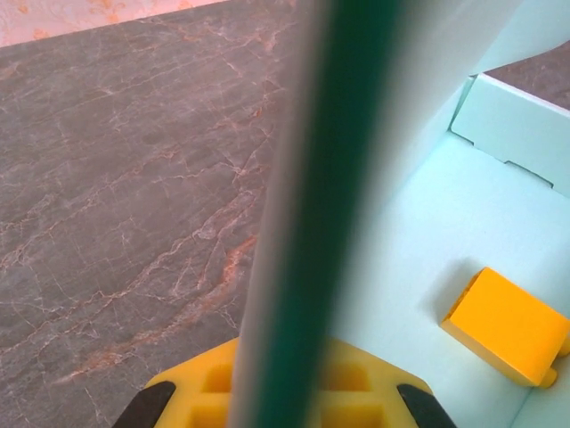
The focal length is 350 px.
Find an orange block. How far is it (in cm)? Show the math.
Location: (517, 333)
Edge pixels: (490, 363), (534, 297)
Apparent size = √((534 - 490)² + (363 - 297)²) = 79 px
Real size ≈ 3.4 cm
Depth = focal length · real size / apparent size = 350 · 3.4 / 79 = 15.1 cm
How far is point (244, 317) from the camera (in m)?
0.176
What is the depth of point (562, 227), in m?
0.177
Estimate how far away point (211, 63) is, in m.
0.288
